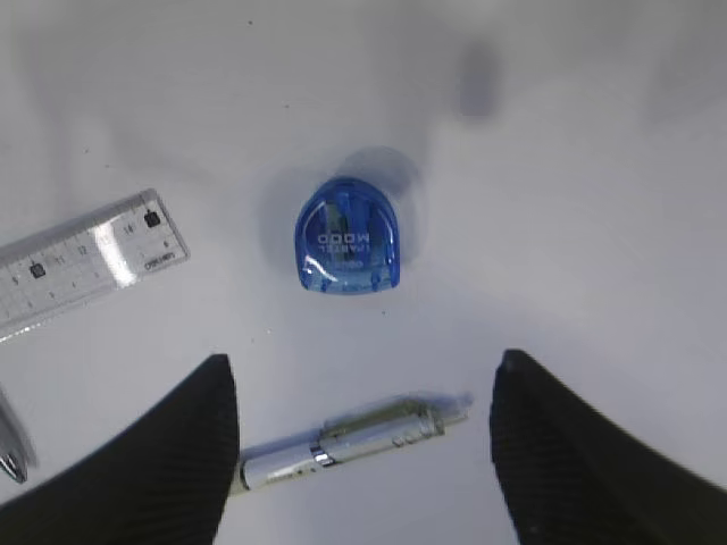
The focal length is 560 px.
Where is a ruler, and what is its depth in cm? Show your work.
Position in the image: (97, 254)
Opposite edges: (63, 225), (95, 297)
Apparent size = sqrt((95 - 63)**2 + (297 - 225)**2) = 79 px
Real size ~ 3.1 cm
Depth = focal length * real size / apparent size = 560 * 3.1 / 79 = 22.0 cm
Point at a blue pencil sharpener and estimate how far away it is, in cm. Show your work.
Position in the image: (347, 232)
Opposite edges: (347, 177), (347, 293)
Apparent size = 293 - 177 = 116 px
Real size ~ 4.1 cm
Depth = focal length * real size / apparent size = 560 * 4.1 / 116 = 19.8 cm
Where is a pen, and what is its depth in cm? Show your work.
Position in the image: (410, 420)
Opposite edges: (344, 418), (356, 457)
Apparent size = sqrt((356 - 344)**2 + (457 - 418)**2) = 41 px
Real size ~ 1.6 cm
Depth = focal length * real size / apparent size = 560 * 1.6 / 41 = 21.9 cm
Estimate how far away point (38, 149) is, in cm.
21.0
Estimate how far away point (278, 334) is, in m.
0.22
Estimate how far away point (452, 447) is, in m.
0.23
